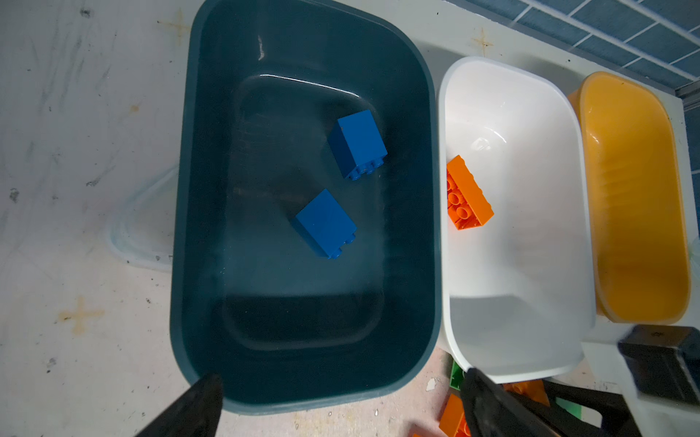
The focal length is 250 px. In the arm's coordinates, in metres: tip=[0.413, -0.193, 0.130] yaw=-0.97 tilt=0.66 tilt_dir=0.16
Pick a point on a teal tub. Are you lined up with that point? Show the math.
Teal tub: at (181, 227)
Spot straight below the gripper: (294, 321)
Offset right in the image ≈ -0.069 m
Offset up in the image ≈ 0.061 m
Image right, in the arm's axes = (cos(yaw), sin(yaw)) = (cos(-0.97), sin(-0.97)) = (0.565, -0.825)
Image up, in the arm's axes = (-sin(yaw), cos(yaw)) = (0.825, 0.565)
Move = offset right * image right + offset up * image up = -0.069 * (0.565, -0.825) + 0.061 * (0.825, 0.565) = (0.011, 0.091) m
Target = tip + move = (0.413, -0.193) + (0.011, 0.091) = (0.424, -0.102) m
Distance to move = sqrt(0.011^2 + 0.091^2) = 0.092 m
Lined up (within 0.02 m)? 0.092 >= 0.02, so no
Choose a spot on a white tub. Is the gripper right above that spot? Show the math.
White tub: at (531, 265)
Spot straight below the gripper: (294, 321)
Offset right in the image ≈ 0.245 m
Offset up in the image ≈ 0.043 m
Image right, in the arm's axes = (cos(yaw), sin(yaw)) = (cos(-0.97), sin(-0.97)) = (0.565, -0.825)
Image up, in the arm's axes = (-sin(yaw), cos(yaw)) = (0.825, 0.565)
Move = offset right * image right + offset up * image up = 0.245 * (0.565, -0.825) + 0.043 * (0.825, 0.565) = (0.174, -0.178) m
Target = tip + move = (0.413, -0.193) + (0.174, -0.178) = (0.587, -0.371) m
Distance to move = sqrt(0.174^2 + (-0.178)^2) = 0.249 m
Lined up (within 0.02 m)? 0.249 >= 0.02, so no
